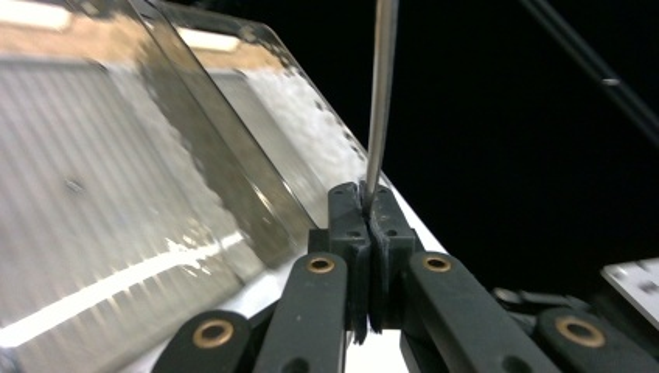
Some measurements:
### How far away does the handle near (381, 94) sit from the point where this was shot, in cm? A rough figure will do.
It's about 7 cm away.

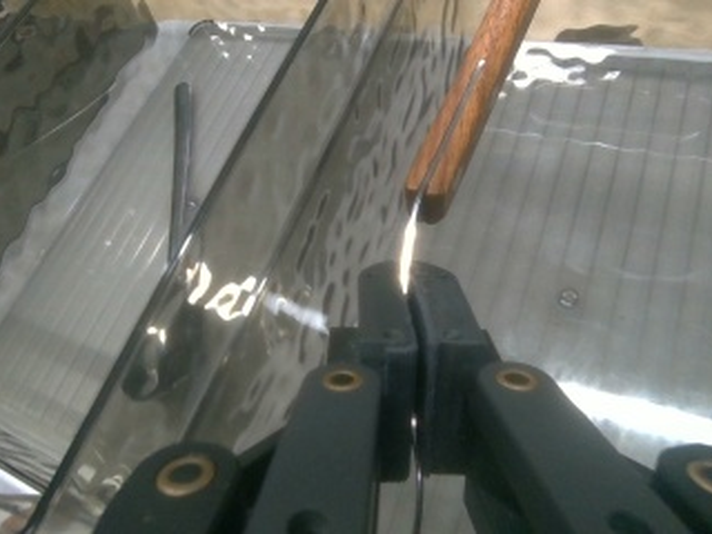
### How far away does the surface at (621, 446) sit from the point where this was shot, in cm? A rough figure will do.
It's about 16 cm away.

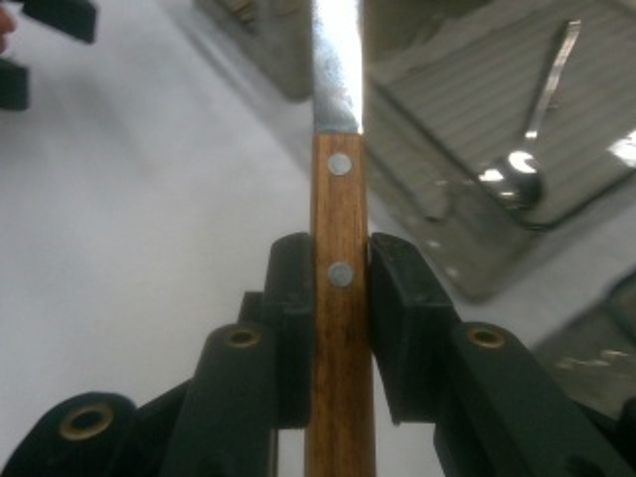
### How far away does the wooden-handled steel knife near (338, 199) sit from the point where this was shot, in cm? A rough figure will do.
It's about 9 cm away.

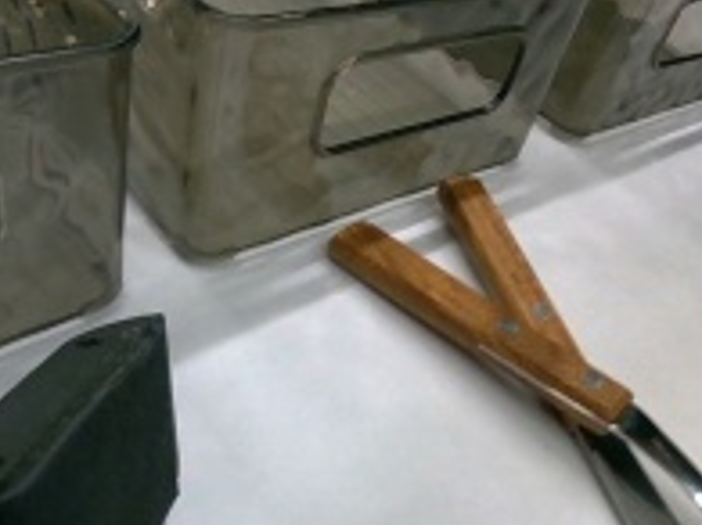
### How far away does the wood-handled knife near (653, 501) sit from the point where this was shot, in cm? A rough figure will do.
It's about 19 cm away.

